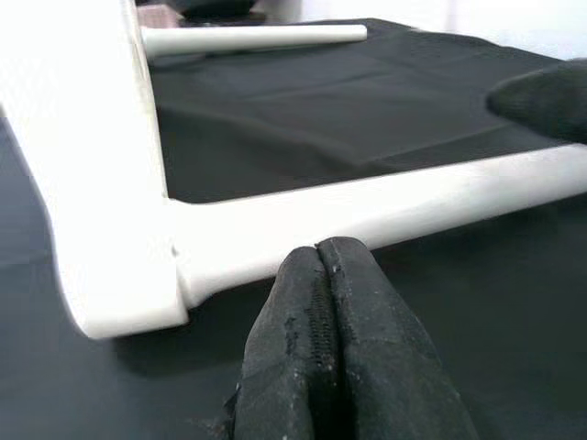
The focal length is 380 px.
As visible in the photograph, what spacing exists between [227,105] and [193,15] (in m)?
0.83

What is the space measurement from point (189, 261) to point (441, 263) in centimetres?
14.8

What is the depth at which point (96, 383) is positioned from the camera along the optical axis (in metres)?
0.16

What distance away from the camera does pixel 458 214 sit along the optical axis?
214 mm

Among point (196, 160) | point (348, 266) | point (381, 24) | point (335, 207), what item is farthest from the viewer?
point (381, 24)

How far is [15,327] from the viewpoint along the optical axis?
18.7 cm

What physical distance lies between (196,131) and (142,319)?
0.26m

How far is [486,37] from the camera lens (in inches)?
25.87

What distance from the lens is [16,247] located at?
238 millimetres

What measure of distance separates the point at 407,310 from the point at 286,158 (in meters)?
0.28

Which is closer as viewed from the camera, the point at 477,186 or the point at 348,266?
the point at 348,266

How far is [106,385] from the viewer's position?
162 mm

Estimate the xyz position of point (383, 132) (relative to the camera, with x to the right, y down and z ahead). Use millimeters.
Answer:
(89, -88, 380)

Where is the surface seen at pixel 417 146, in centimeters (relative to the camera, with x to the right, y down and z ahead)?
(11.5, -6.9, 35.6)

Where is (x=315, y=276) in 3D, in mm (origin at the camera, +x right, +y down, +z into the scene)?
(4, 11, 74)

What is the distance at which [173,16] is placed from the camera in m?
1.11

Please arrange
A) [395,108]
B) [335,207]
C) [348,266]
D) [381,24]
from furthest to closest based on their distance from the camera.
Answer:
[381,24] → [395,108] → [335,207] → [348,266]

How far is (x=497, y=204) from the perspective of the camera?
0.738 feet

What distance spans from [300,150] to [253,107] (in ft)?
0.40

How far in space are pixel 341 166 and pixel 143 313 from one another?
216 mm

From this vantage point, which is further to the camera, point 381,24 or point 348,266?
point 381,24

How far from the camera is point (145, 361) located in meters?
0.17
